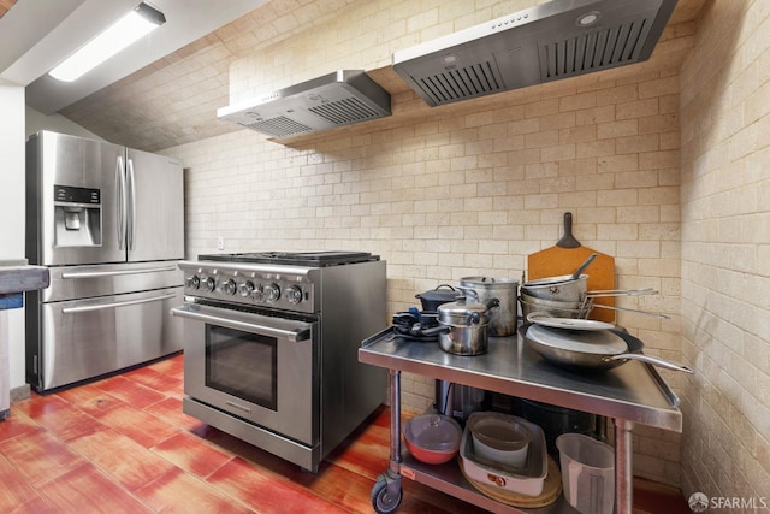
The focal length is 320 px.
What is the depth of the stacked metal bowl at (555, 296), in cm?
144.0
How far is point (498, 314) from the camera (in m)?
1.485
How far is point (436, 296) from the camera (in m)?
1.674
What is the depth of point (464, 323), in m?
1.251
